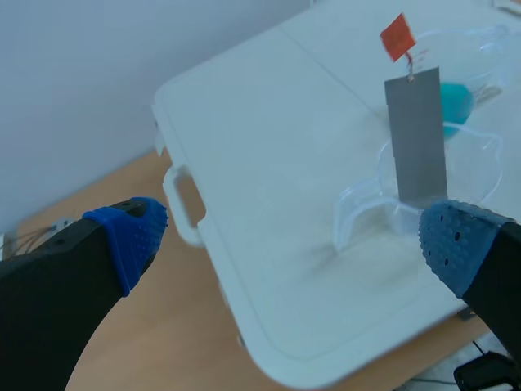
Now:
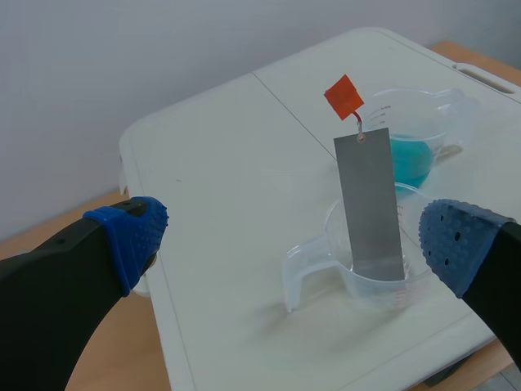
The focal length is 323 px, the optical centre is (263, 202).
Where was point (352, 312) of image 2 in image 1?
[399, 249]
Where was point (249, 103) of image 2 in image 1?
[278, 56]
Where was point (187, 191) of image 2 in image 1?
[226, 146]
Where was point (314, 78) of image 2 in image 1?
[343, 26]
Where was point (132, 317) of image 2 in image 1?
[175, 272]
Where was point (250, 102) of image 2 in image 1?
[279, 55]
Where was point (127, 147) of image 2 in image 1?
[160, 108]
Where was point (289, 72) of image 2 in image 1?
[317, 21]
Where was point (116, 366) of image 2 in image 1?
[165, 315]
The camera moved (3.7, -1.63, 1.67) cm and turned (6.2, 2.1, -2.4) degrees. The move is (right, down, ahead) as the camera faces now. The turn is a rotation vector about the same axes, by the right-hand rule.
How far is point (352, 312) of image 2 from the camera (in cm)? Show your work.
Match in image 1: (399, 249)
Lens distortion: small
With the camera's turn undone = (399, 249) rotated by (-6.2, -2.1, 2.4) degrees = (385, 290)
Disparity in x = 385 - 352 = 33 px
Pixels from centre = 385 - 263 = 122 px
Depth = (focal length * move right - pixels from centre * move ahead) / disparity = (323 * 3.7 - 122 * 1.67) / 33 = (1195.1 - 203.74) / 33 = 991.36 / 33 = 30.0 cm
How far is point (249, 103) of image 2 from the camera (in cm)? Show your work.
Match in image 1: (278, 56)
Lens distortion: small
With the camera's turn undone = (278, 56) rotated by (-6.2, -2.1, 2.4) degrees = (271, 97)
Disparity in x = 271 - 249 = 22 px
Pixels from centre = 271 - 263 = 8 px
Depth = (focal length * move right - pixels from centre * move ahead) / disparity = (323 * 3.7 - 8 * 1.67) / 22 = (1195.1 - 13.36) / 22 = 1181.74 / 22 = 53.7 cm
